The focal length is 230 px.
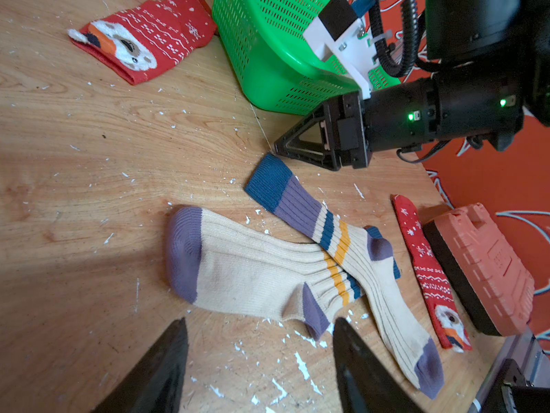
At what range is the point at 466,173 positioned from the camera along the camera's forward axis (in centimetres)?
65.3

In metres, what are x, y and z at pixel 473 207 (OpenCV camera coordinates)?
(0.433, 0.001, 0.546)

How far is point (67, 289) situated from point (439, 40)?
302 millimetres

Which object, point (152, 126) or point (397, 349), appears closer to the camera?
point (152, 126)

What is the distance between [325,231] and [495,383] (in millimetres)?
357

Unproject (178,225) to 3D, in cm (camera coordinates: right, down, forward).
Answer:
(-7.6, 1.4, 17.6)

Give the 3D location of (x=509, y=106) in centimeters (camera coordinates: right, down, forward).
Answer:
(16.4, -6.6, 17.5)

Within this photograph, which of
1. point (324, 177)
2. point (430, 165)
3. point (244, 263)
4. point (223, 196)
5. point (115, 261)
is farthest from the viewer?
point (430, 165)

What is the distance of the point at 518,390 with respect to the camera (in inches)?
14.64

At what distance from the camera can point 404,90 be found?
0.205 metres

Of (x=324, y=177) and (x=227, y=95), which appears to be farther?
(x=324, y=177)

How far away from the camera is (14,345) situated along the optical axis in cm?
11.3

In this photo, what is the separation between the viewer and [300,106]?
1.138 ft

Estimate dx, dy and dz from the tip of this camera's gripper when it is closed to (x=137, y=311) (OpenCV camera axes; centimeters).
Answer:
(-8.5, 1.9, 5.5)

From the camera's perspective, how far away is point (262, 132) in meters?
0.313

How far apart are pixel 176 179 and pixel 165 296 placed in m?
0.097

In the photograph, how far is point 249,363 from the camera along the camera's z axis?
0.594ft

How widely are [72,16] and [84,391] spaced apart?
31.0cm

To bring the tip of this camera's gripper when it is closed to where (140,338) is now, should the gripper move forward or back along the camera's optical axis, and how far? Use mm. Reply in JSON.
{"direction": "forward", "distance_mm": 50}

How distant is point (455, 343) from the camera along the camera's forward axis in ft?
1.119

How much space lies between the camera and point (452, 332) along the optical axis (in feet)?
1.139

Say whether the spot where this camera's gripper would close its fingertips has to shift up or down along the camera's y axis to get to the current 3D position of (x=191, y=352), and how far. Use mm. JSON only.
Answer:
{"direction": "down", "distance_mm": 48}

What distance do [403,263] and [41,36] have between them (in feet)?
1.651

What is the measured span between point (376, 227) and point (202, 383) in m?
0.317

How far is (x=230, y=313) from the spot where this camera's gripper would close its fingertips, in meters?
0.092

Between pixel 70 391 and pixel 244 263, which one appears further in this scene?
pixel 244 263

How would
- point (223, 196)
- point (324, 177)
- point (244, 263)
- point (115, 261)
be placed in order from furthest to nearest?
point (324, 177)
point (223, 196)
point (244, 263)
point (115, 261)
